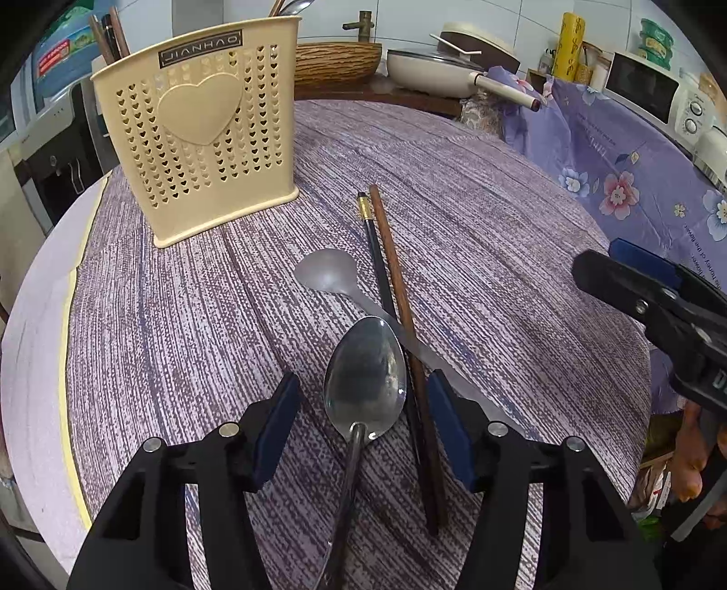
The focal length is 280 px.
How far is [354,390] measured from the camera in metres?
0.119

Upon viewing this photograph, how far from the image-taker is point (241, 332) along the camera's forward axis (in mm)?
141

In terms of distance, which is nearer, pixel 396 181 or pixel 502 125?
pixel 396 181

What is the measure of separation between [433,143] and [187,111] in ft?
1.021

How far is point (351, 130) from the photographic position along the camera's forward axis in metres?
0.334

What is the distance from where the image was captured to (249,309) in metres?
0.149

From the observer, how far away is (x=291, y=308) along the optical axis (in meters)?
0.152

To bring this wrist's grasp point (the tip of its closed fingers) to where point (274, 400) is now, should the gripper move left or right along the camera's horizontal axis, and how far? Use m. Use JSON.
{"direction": "left", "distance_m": 0.031}

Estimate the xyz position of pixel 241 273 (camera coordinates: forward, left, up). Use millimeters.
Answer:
(164, 78, 20)

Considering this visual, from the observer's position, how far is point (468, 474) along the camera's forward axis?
6.2 centimetres

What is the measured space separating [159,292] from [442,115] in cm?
77.9

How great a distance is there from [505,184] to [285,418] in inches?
12.72

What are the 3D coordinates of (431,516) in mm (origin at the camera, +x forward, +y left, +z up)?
(91, -29, -91)

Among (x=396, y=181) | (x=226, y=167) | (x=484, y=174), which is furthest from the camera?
(x=484, y=174)

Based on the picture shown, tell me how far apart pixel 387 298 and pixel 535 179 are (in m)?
0.315

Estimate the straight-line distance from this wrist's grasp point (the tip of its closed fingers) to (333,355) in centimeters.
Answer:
1.8

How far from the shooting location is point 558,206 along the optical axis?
10.37 inches

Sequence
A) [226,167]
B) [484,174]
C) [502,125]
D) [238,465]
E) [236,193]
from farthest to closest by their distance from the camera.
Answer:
[502,125] → [484,174] → [236,193] → [226,167] → [238,465]

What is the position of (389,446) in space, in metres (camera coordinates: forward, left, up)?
(0.112, -0.011, -0.063)

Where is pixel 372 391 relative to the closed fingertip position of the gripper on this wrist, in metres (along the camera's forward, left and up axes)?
(-0.012, -0.004, -0.004)

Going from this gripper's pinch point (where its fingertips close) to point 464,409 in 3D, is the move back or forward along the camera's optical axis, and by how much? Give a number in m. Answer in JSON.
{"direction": "back", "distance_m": 0.048}

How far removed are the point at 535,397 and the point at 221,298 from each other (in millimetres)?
191

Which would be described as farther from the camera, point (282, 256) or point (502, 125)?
point (502, 125)

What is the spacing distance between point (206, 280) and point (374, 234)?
0.119 m

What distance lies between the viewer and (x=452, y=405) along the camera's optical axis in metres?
0.085

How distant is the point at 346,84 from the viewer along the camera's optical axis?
23.12 inches

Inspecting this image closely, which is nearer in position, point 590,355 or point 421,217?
point 590,355
